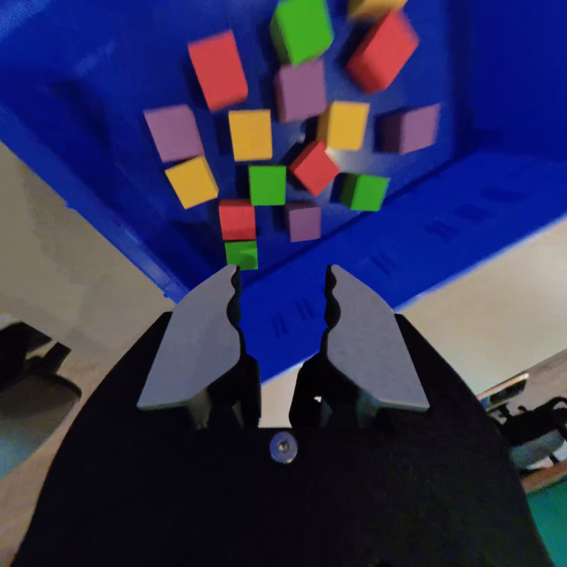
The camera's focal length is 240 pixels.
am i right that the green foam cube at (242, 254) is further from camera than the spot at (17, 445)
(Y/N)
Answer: N.
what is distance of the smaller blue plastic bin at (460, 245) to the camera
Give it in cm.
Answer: 15.7 cm.
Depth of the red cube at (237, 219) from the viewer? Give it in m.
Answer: 0.176 m.
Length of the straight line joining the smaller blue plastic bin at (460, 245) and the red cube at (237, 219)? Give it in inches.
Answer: 6.0 in.
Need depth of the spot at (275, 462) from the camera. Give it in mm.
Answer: 48 mm.
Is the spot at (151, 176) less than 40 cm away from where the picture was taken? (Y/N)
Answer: Y.
